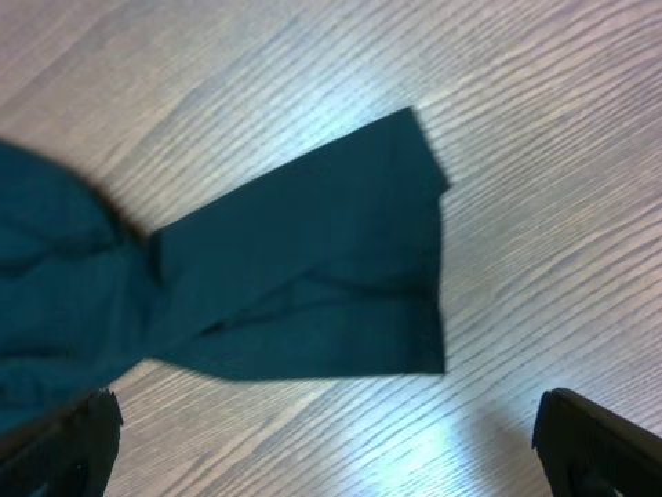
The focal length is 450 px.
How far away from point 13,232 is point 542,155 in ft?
1.550

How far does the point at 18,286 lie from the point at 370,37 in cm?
38.4

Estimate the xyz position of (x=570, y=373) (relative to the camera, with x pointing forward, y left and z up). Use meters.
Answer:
(0.370, -0.198, -0.103)

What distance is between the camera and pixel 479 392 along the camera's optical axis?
38.0 centimetres

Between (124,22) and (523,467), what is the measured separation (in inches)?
20.53

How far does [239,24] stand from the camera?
15.06 inches

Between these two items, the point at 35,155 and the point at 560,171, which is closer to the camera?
the point at 560,171

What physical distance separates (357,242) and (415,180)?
0.232 ft

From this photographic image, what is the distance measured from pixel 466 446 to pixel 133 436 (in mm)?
307

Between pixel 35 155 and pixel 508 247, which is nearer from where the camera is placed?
pixel 508 247

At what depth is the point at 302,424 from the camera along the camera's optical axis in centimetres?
40.1

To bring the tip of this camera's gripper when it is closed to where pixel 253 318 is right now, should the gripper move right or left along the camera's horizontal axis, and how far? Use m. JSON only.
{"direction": "left", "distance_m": 0.068}

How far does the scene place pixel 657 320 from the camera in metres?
0.359

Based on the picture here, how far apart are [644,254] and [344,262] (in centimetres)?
24.1

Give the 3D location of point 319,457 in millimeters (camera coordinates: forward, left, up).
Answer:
(401, 11, -187)

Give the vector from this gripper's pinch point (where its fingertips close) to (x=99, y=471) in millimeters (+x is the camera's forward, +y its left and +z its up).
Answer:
(-7, 45, -10)

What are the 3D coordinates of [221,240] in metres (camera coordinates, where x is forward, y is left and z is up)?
(0.395, 0.097, 0.007)

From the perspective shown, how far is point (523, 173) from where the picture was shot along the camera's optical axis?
36.3cm

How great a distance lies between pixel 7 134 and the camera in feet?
1.365

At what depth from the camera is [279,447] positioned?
0.405 meters

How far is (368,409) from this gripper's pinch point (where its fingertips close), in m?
0.317

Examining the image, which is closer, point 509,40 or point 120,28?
point 509,40

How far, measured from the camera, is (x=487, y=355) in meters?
0.377

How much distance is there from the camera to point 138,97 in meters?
0.398

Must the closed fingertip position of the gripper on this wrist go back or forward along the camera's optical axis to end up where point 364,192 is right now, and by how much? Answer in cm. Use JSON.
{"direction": "forward", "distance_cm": 28.3}
